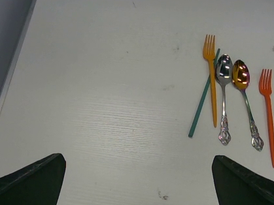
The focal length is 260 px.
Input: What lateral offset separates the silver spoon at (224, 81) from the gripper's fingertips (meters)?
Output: 0.139 m right
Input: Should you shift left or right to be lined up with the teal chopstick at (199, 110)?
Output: Right
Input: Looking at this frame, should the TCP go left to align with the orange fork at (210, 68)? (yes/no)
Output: No
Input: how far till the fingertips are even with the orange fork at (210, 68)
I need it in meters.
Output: 0.301 m
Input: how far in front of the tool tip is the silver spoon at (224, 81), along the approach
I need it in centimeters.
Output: 27.3 cm
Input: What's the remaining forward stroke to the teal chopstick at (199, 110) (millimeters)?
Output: 224 mm
